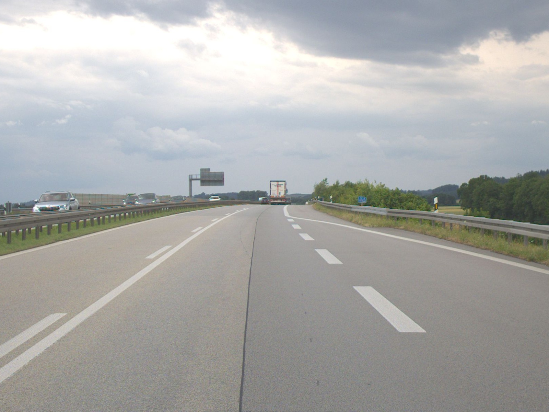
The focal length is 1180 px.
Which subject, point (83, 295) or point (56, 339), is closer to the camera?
point (56, 339)

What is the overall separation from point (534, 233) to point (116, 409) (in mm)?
21819

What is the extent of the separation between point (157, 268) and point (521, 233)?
13196 mm

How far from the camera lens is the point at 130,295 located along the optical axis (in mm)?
16839

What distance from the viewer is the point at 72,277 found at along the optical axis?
777 inches

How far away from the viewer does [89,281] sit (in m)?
18.9

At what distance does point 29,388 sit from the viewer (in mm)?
8930

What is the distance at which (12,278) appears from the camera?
19.4 m

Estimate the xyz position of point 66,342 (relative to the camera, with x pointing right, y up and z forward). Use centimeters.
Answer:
(-206, -134, 1161)

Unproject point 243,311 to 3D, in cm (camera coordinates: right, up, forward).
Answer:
(-39, -131, 1459)

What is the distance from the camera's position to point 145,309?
14.9 m

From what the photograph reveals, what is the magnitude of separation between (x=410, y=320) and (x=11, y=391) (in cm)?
611

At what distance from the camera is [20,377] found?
9.48 meters

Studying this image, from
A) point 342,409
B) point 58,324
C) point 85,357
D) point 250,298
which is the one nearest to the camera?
point 342,409

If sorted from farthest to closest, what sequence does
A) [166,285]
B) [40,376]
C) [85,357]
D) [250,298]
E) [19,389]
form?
[166,285], [250,298], [85,357], [40,376], [19,389]

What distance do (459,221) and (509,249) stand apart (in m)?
10.3

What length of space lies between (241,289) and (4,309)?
440cm

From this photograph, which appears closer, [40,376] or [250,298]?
[40,376]

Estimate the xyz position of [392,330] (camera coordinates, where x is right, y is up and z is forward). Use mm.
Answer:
(1288, -1342, 12818)

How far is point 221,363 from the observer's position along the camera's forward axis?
1030 cm

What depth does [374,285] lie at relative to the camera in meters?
18.9

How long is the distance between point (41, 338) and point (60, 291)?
543 cm
